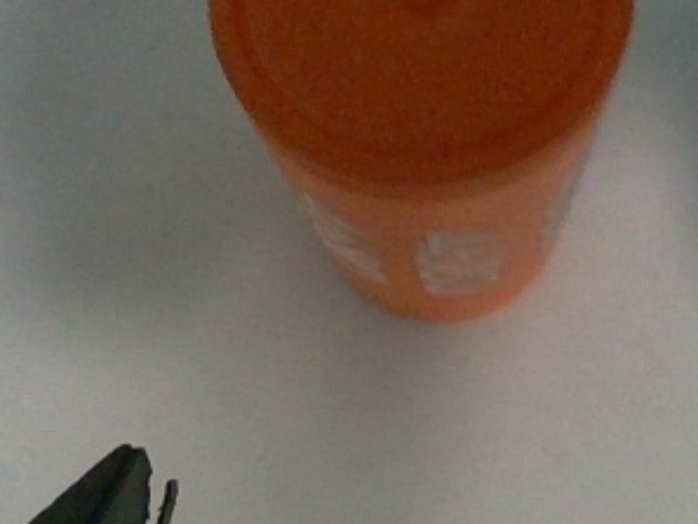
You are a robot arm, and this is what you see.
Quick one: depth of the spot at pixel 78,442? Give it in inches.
That's 7 in.

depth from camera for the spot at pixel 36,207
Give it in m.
It's 0.19 m away.

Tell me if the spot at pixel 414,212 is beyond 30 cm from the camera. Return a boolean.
false

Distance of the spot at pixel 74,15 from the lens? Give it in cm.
20 cm, roughly.

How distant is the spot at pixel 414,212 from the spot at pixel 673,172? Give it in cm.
roughly 9 cm

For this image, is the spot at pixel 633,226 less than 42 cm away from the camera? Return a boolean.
true

